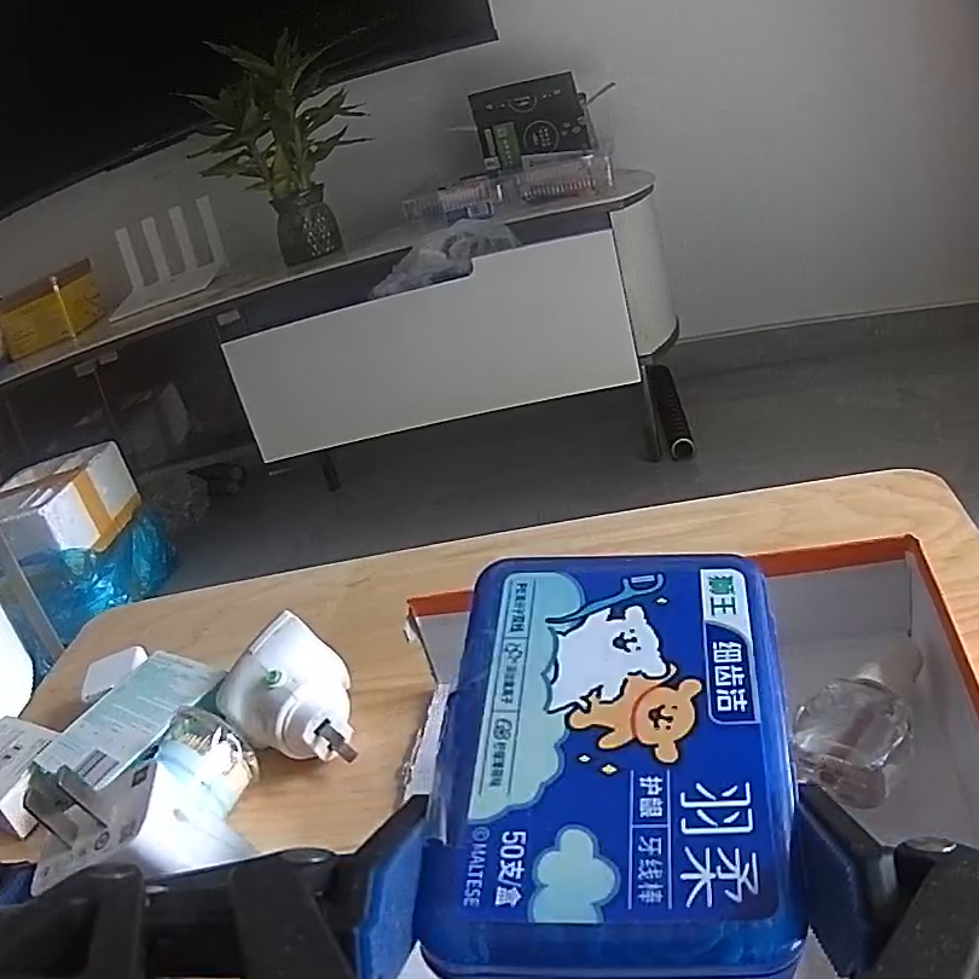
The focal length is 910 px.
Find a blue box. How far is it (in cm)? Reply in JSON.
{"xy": [606, 863], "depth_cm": 11.5}
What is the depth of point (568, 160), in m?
1.315
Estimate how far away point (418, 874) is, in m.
0.115
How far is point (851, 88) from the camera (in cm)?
140.7
